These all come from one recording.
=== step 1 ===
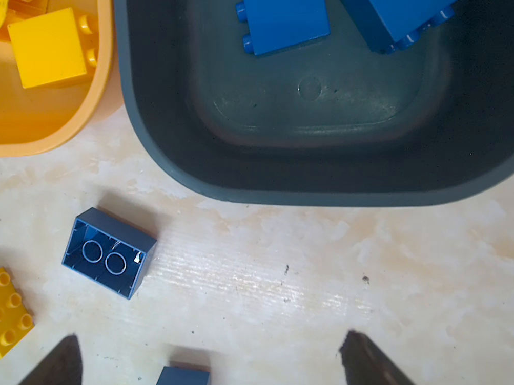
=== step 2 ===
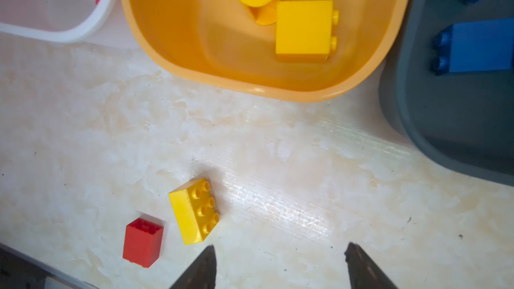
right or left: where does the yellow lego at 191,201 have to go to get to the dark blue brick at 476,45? Right.
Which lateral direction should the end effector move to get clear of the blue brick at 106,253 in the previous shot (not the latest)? Right.
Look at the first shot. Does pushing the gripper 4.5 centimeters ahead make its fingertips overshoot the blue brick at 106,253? No.
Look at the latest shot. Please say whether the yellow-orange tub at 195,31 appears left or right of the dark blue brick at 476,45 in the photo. Left.
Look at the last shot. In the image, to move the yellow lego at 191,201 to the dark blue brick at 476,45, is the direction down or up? Up.
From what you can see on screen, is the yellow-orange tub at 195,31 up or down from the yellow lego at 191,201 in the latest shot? Up.
